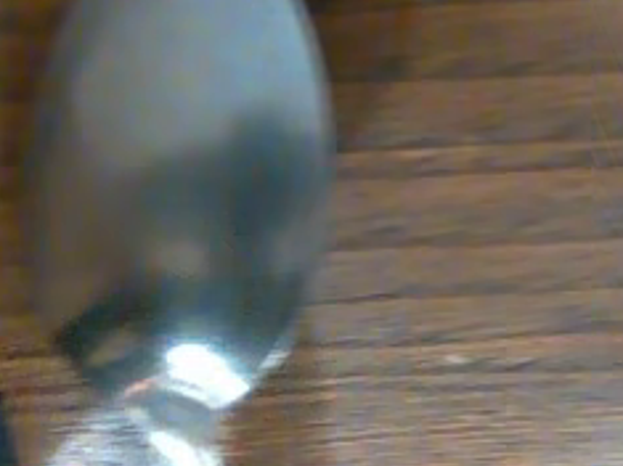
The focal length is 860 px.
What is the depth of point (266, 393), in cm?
9.6
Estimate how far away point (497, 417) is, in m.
0.098
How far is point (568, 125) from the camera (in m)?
0.085
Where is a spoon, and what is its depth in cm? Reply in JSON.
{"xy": [184, 125], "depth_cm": 7.7}
